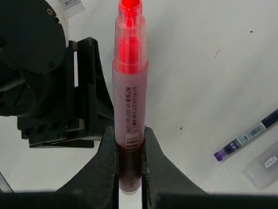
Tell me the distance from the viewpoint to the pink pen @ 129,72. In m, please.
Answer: About 0.090 metres.
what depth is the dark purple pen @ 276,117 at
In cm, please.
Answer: About 30.8 centimetres.
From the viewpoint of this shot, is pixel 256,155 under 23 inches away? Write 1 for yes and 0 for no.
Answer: 1
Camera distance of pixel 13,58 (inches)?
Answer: About 6.8 inches.
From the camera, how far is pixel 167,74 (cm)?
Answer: About 38.3 centimetres.
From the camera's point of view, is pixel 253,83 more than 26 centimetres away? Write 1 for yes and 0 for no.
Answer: 1
